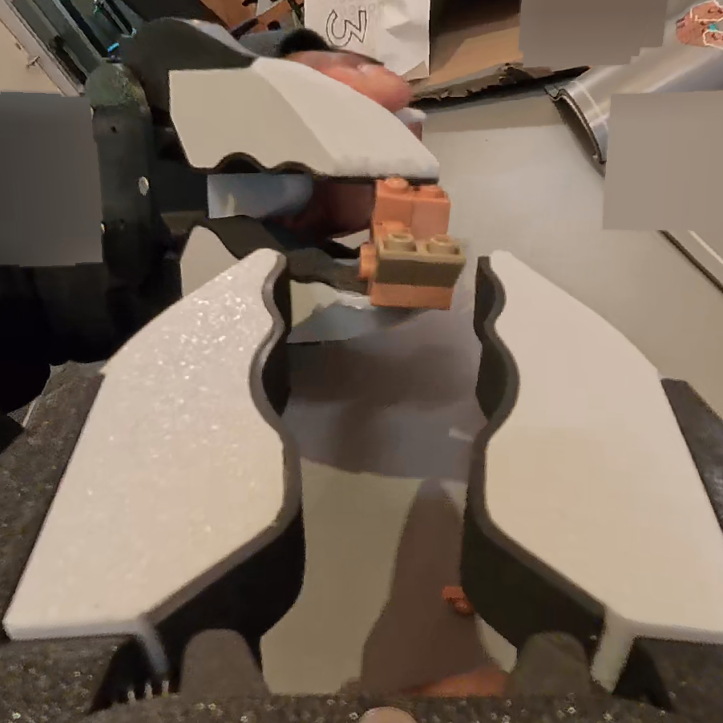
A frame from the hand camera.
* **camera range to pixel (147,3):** 2.13m
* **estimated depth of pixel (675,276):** 0.23m
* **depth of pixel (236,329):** 0.10m
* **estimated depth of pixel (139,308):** 0.23m
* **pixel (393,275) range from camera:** 0.12m
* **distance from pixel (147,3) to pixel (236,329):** 2.48m
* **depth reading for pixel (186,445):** 0.08m
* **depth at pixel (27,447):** 0.08m
